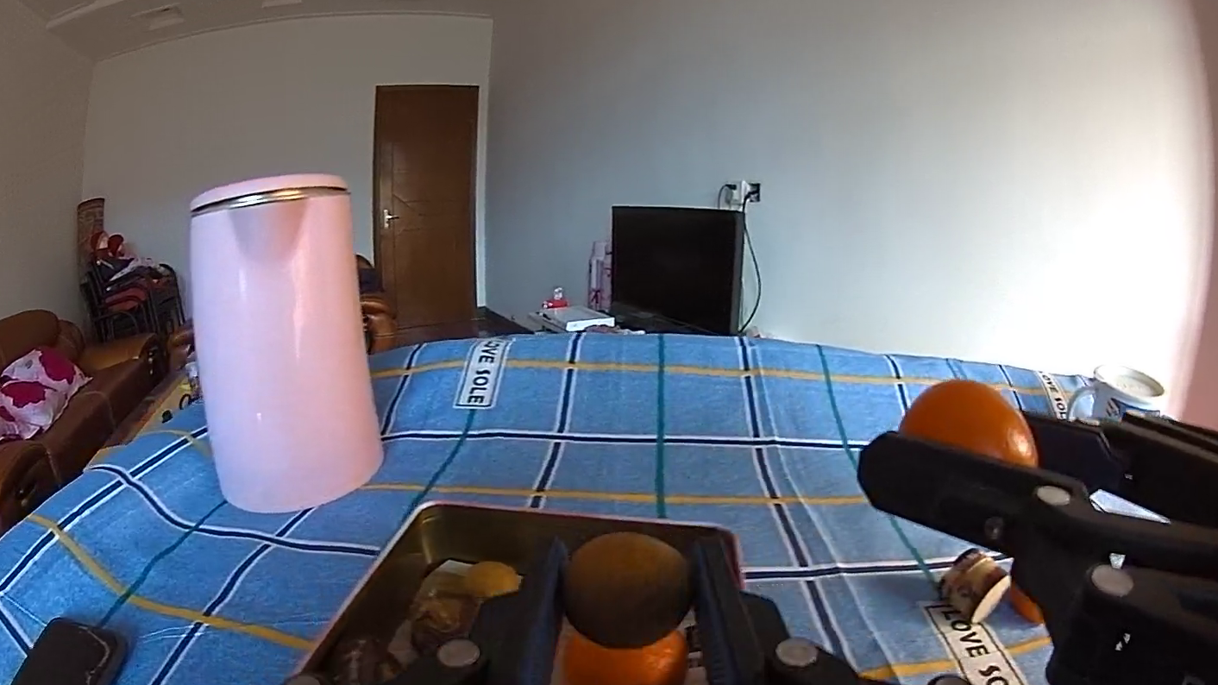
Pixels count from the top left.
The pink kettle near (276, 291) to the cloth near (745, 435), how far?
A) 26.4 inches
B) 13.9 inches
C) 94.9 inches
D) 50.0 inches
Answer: B
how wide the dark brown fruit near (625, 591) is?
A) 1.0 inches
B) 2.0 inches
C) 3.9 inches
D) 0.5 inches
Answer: A
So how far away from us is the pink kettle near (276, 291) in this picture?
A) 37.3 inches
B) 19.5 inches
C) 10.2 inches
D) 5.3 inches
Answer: C
